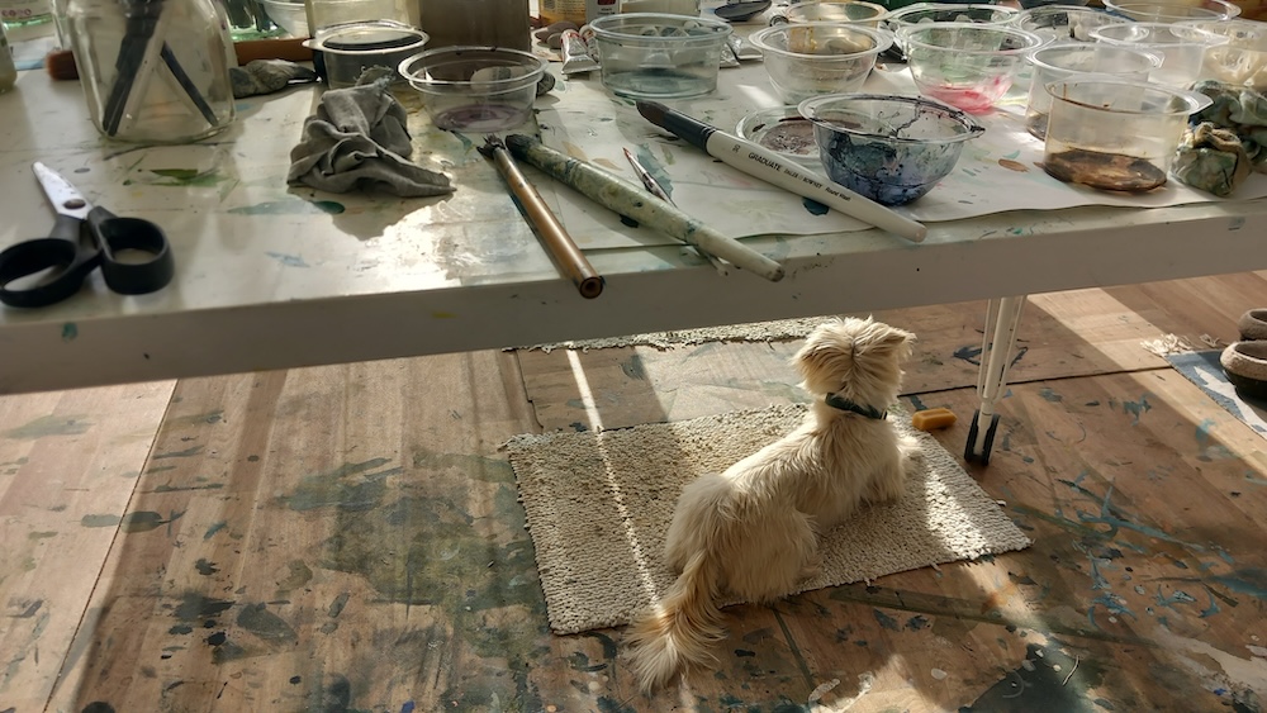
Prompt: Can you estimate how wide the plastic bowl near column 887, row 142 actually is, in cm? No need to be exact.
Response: 10 centimeters

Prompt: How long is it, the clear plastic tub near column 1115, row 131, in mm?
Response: 123 millimeters

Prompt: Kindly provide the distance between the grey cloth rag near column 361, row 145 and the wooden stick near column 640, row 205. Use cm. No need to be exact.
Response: 21 centimeters

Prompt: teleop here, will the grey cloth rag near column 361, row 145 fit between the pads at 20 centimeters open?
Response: yes

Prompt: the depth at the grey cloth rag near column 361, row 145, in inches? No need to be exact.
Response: 37 inches

